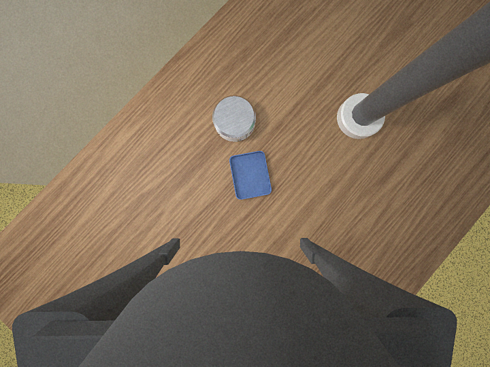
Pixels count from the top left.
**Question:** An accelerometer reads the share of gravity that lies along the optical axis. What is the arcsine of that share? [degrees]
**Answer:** 86

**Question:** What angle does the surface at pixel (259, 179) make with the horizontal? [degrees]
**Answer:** 0

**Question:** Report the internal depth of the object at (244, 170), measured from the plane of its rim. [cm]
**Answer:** 0.9

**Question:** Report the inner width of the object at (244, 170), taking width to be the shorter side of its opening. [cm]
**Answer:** 6.9

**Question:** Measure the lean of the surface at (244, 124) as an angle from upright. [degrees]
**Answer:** 90

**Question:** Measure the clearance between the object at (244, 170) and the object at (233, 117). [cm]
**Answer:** 2.8

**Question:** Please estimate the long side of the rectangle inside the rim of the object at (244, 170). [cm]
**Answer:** 8.7

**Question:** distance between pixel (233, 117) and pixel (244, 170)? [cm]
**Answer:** 10.7

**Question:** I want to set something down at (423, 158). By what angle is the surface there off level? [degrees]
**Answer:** 0

